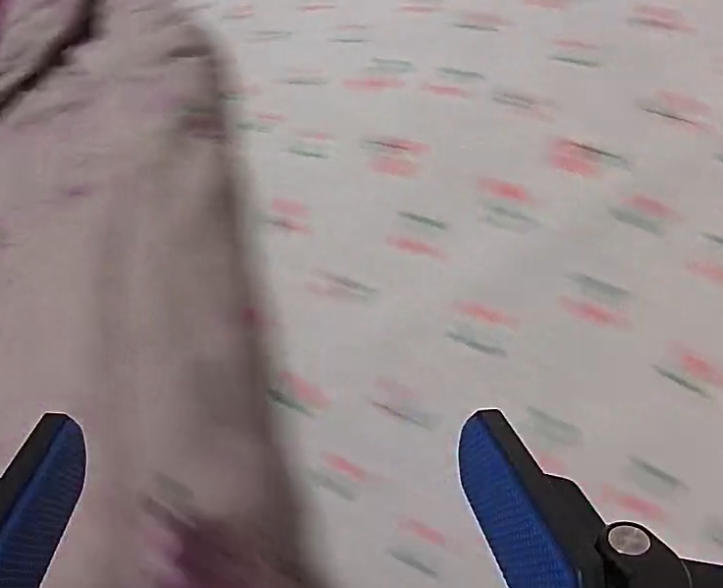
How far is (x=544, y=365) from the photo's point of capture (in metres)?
0.16

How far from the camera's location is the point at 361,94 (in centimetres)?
23.5

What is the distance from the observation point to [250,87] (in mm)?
267

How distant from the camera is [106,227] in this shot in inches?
8.88

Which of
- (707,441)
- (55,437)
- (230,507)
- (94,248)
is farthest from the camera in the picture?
(94,248)

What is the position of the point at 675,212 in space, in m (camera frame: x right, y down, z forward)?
(0.093, -0.022, 0.160)

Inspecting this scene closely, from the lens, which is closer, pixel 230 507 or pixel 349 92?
pixel 230 507

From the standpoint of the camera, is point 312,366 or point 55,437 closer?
point 55,437

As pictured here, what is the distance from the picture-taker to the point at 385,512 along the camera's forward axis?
0.17 meters

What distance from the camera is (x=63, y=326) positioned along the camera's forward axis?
0.699 ft

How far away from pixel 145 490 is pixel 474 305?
114 mm

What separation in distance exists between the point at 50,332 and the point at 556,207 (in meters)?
0.19

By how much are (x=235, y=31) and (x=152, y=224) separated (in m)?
0.14

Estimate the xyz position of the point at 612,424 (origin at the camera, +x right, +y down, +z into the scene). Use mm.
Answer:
(66, 34, 147)

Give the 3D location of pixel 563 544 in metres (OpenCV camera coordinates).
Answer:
(0.029, 0.035, 0.077)

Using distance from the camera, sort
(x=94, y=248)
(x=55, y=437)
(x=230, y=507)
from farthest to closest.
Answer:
(x=94, y=248)
(x=230, y=507)
(x=55, y=437)

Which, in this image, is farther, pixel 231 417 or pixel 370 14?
pixel 370 14

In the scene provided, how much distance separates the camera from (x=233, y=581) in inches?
6.19

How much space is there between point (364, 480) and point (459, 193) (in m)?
0.10

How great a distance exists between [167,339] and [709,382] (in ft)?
0.54

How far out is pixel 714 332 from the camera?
0.14 meters

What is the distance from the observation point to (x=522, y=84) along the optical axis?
203 millimetres

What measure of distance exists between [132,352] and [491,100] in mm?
154
